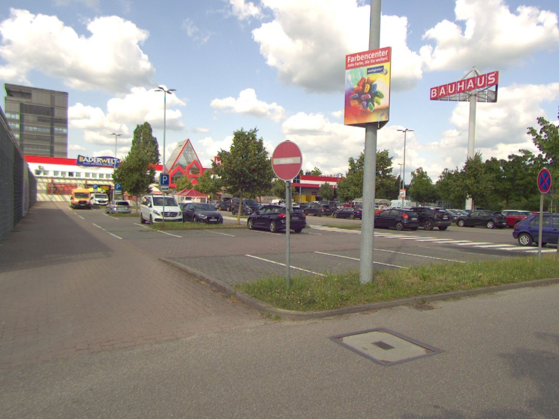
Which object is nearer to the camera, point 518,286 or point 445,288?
point 445,288

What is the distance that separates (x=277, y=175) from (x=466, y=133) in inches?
2536

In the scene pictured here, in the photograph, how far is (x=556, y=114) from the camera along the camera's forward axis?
11364 millimetres

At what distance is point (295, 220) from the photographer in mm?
20913

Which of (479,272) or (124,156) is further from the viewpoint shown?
(124,156)

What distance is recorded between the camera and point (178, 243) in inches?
528

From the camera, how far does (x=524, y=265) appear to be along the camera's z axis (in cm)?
886

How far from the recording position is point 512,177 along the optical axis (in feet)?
125

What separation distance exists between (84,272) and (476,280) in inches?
296

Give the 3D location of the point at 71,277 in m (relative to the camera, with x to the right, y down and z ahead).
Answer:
(-3.94, 1.23, 7.40)

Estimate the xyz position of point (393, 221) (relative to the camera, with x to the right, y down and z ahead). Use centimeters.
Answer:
(780, 77, 2698)

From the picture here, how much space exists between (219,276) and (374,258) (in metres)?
5.04

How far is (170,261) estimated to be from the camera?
30.2ft

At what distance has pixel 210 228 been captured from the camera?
826 inches

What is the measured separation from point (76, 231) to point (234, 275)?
1256 centimetres

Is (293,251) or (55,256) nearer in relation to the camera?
(55,256)

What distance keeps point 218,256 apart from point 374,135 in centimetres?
574

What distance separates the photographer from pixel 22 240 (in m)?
13.4

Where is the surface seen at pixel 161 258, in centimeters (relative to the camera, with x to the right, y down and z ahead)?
(-301, 119, 994)

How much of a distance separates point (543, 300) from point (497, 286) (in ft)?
3.18

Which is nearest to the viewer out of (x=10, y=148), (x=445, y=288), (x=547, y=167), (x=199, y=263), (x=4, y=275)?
(x=445, y=288)

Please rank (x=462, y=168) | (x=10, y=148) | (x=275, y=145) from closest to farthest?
(x=275, y=145), (x=10, y=148), (x=462, y=168)

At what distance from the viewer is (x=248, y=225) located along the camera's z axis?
23.4 m
